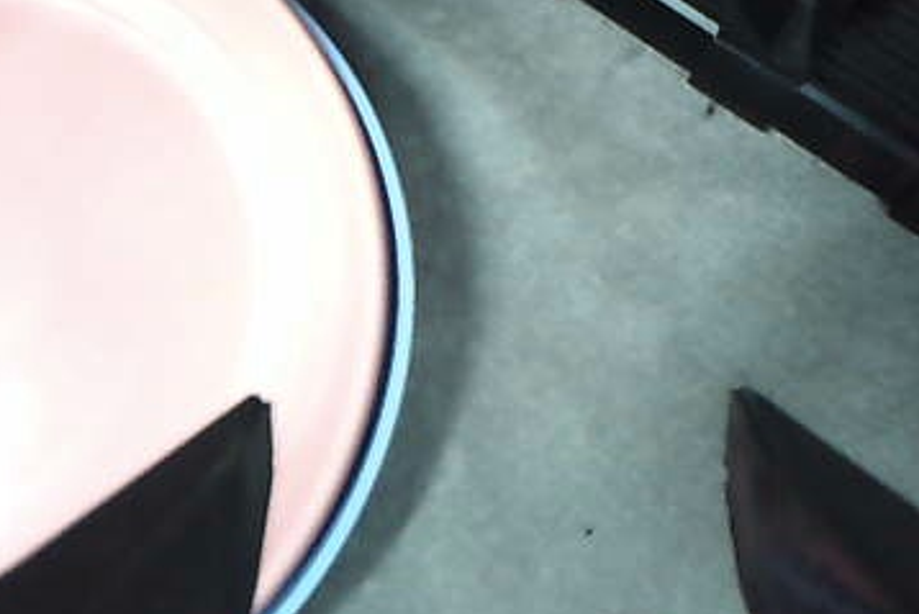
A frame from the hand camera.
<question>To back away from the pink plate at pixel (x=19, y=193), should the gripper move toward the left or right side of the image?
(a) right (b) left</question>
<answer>(a) right</answer>
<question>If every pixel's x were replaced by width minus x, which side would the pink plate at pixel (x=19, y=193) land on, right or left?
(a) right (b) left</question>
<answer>(a) right</answer>
